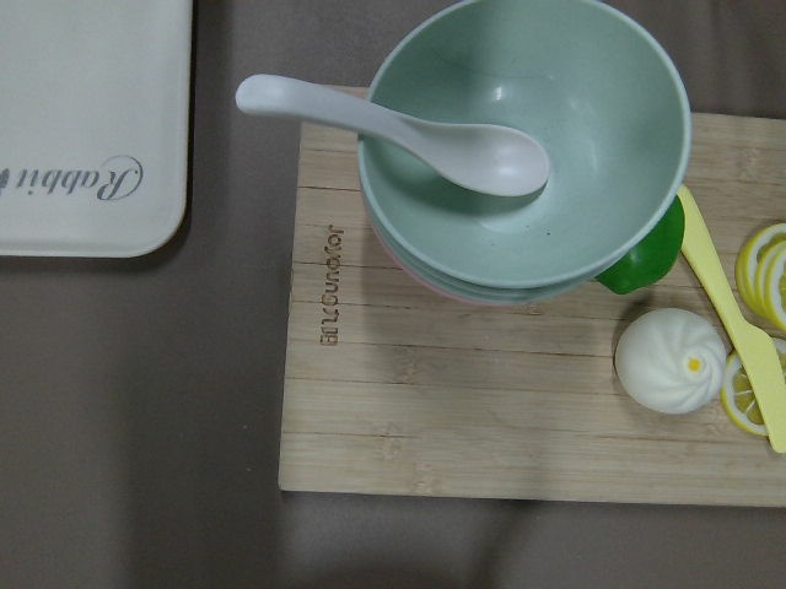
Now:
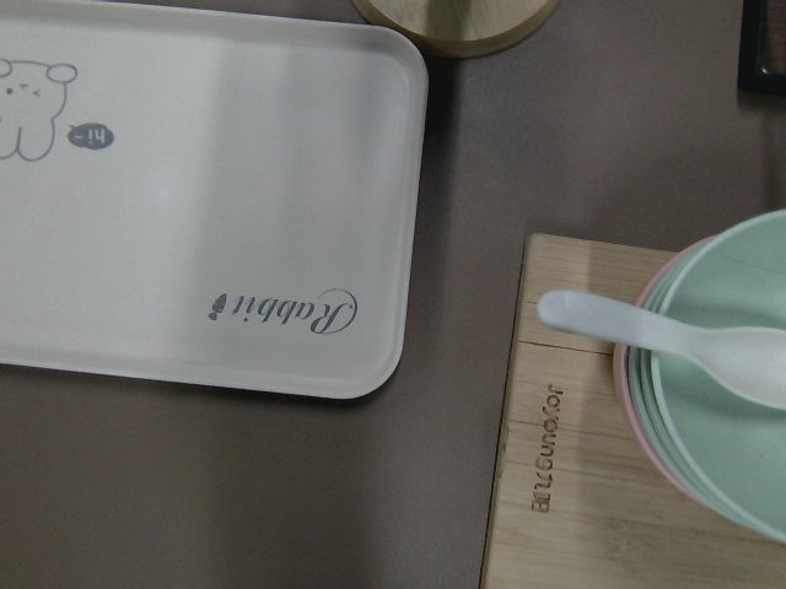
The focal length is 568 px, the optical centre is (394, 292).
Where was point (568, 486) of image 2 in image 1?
[353, 318]
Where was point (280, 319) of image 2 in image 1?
[65, 189]
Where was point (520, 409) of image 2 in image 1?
[303, 250]
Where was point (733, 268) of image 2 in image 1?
[449, 71]
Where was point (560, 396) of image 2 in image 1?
[341, 235]
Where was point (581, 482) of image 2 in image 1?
[366, 314]
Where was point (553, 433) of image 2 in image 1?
[336, 270]
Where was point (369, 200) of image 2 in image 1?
[145, 67]
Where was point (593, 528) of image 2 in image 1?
[381, 355]
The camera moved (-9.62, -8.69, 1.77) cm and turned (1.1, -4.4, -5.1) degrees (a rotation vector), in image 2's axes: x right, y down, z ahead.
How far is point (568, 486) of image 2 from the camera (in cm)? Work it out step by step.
Match in image 1: (353, 318)
Lens distortion: small
Without the rotation = (353, 318) rotated by (-1.1, 4.4, 5.1) degrees = (394, 327)
Parallax in x = 394 − 568 = -174 px
Pixels from centre = 394 − 394 = 0 px
Depth = (focal length × move right − pixels from centre × move ahead) / parallax = (568 × (-9.62) − 0 × 1.77) / (-174) = (-5464.16 − 0) / (-174) = -5464.16 / (-174) = 31.4 cm
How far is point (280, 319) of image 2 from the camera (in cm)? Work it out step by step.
Match in image 1: (65, 189)
Lens distortion: small
Without the rotation = (65, 189) rotated by (-1.1, 4.4, 5.1) degrees = (131, 178)
Parallax in x = 131 − 280 = -149 px
Pixels from centre = 131 − 394 = -263 px
Depth = (focal length × move right − pixels from centre × move ahead) / parallax = (568 × (-9.62) − (-263) × 1.77) / (-149) = (-5464.16 − (-465.51)) / (-149) = -4998.65 / (-149) = 33.5 cm
